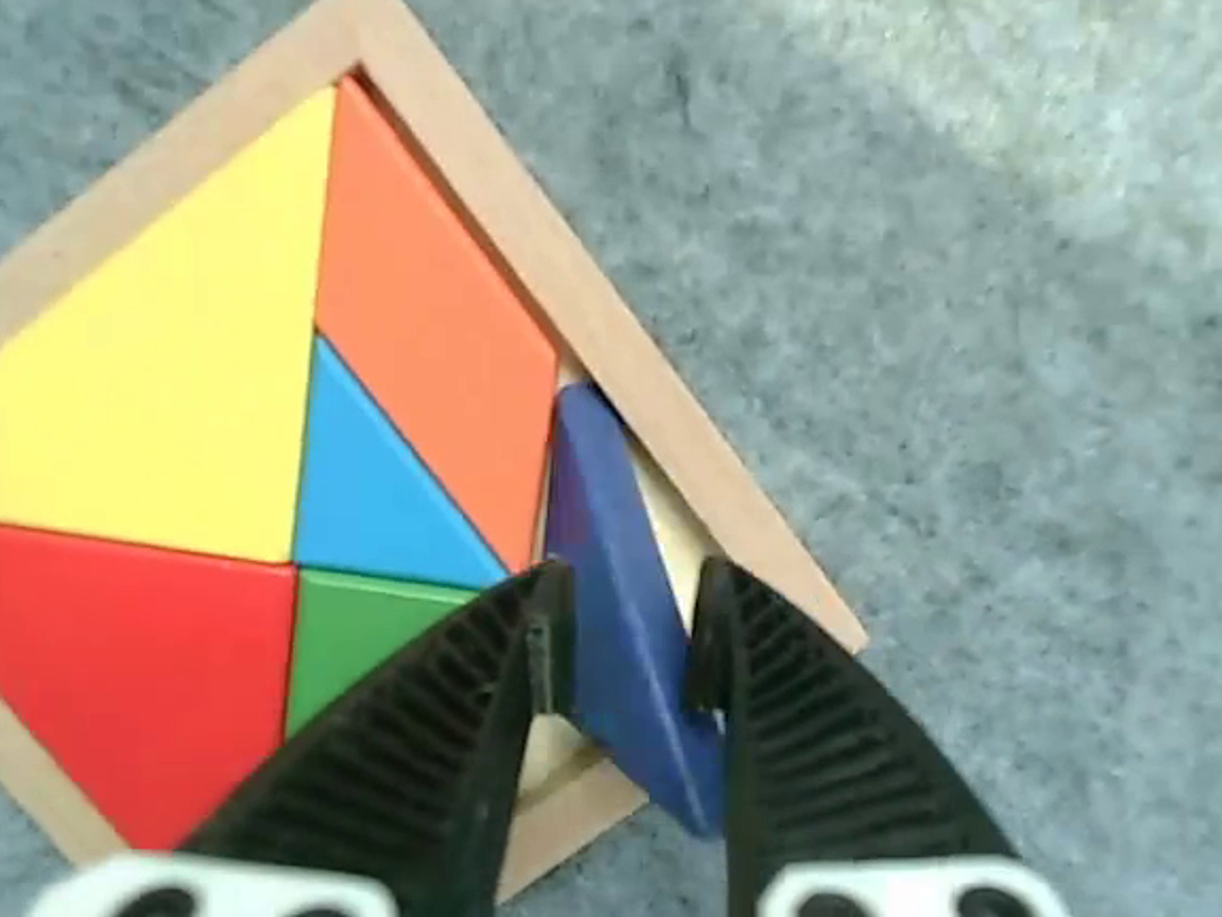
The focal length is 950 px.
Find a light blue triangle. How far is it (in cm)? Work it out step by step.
Location: (380, 482)
Opposite edges: (295, 546), (412, 454)
Apparent size = √((412 - 295)² + (546 - 454)²) = 149 px
Actual size ≈ 2.2 cm
Depth = focal length × actual size / apparent size = 950 × 2.2 / 149 = 14.0 cm
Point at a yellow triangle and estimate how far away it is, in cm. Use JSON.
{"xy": [172, 355], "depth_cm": 13.4}
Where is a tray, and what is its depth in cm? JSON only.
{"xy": [486, 198], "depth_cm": 13.4}
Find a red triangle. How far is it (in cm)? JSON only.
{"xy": [107, 644], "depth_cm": 14.1}
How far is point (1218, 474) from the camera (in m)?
0.149
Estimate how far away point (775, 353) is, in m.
0.146
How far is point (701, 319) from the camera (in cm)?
14.5
